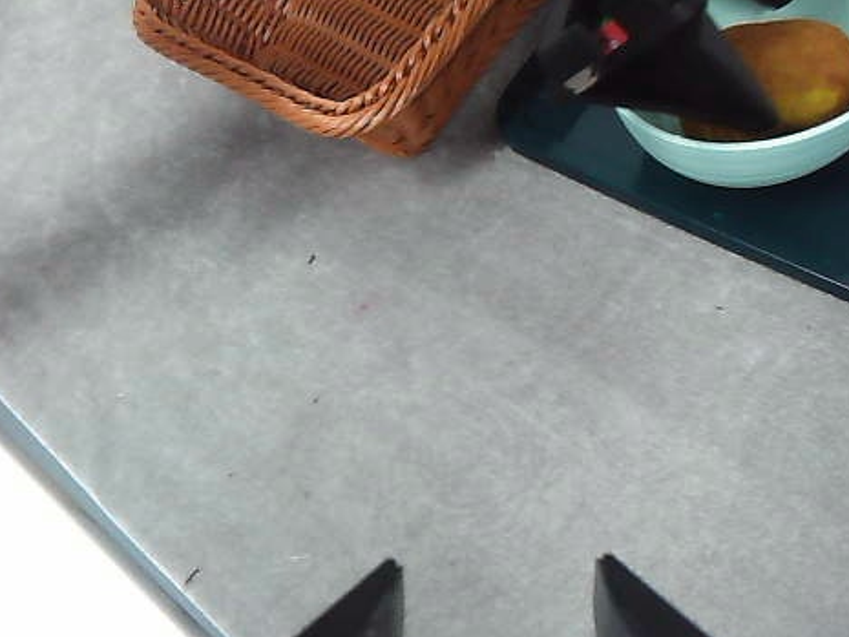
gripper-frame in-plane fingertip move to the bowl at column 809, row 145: Right: 11.0 centimetres, then up: 4.7 centimetres.
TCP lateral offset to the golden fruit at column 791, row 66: Right: 11.2 centimetres.
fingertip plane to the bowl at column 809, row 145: 19.8 centimetres.
